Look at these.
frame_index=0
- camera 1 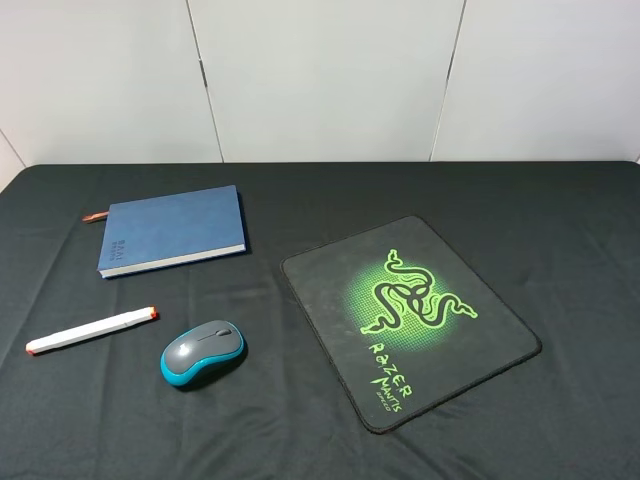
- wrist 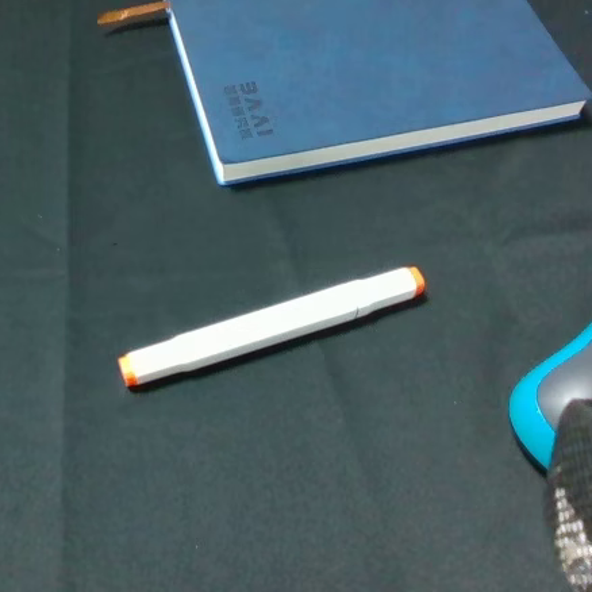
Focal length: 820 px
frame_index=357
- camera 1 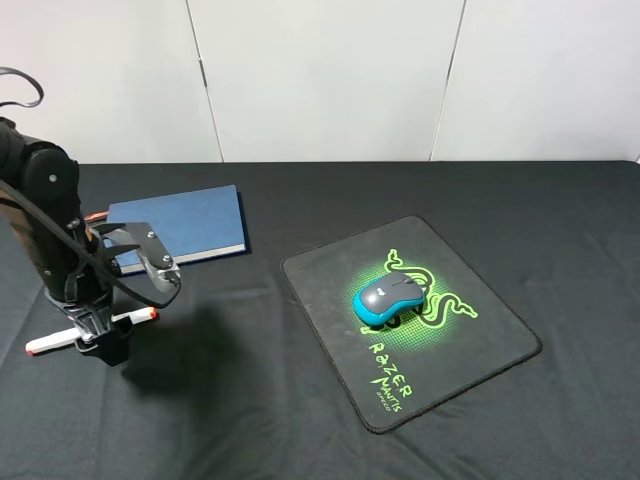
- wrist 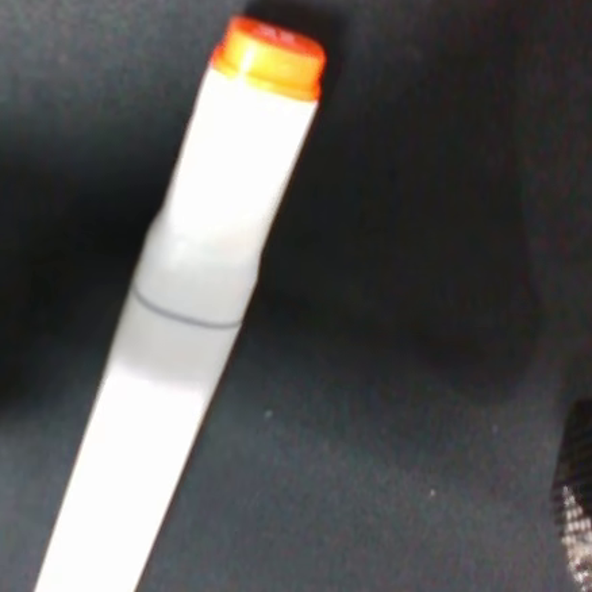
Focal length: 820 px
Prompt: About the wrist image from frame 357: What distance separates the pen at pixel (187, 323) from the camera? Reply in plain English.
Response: From where the picture was taken, the pen at pixel (187, 323) is about 10.3 centimetres away.

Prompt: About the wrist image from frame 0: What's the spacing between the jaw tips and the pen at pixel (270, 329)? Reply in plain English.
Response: The pen at pixel (270, 329) sits 25.5 centimetres from the gripper's fingertips.

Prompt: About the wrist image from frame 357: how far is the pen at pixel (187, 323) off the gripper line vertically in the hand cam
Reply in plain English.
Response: In gripper coordinates, the vertical delta from the gripper's pointing axis to the pen at pixel (187, 323) is 3.0 centimetres up.

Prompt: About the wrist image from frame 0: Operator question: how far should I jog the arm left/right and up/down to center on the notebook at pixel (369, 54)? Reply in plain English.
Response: Along its own axes, the gripper should go toward the notebook at pixel (369, 54) by 10.6 centimetres right and 0.6 centimetres up.

